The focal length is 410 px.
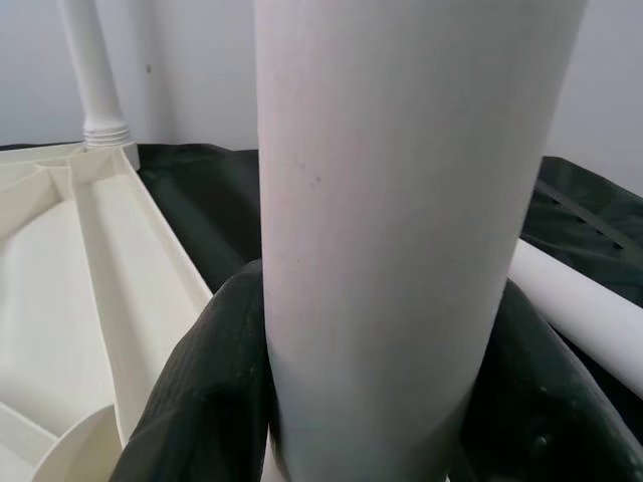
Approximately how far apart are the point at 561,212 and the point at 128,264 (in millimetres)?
397

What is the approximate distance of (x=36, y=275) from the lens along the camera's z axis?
276 millimetres

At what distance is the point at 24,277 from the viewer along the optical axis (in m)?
0.273

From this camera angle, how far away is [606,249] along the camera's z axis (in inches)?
13.68

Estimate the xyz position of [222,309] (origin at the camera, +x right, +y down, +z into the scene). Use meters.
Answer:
(-0.016, 0.012, 0.066)

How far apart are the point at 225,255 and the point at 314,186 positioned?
0.835 ft

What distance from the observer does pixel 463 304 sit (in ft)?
0.179

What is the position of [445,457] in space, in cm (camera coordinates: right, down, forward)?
(2.0, 3.6, 6.6)

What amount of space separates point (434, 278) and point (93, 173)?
0.478 m

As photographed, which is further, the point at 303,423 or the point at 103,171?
the point at 103,171

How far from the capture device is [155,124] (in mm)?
544

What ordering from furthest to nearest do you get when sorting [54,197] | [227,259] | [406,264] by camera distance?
[54,197] > [227,259] > [406,264]

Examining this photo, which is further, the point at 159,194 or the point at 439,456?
the point at 159,194

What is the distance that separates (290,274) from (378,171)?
0.019m

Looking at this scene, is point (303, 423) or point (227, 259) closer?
point (303, 423)

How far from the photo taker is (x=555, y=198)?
437mm

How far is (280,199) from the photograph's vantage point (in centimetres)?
5.6

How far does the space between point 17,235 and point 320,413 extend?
14.59 inches

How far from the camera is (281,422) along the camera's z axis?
66 mm

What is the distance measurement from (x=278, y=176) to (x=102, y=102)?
0.488m

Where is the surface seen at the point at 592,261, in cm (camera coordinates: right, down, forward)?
(21.9, 2.1, 32.7)

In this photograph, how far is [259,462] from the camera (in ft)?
0.207

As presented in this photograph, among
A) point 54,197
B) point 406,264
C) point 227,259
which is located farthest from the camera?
point 54,197
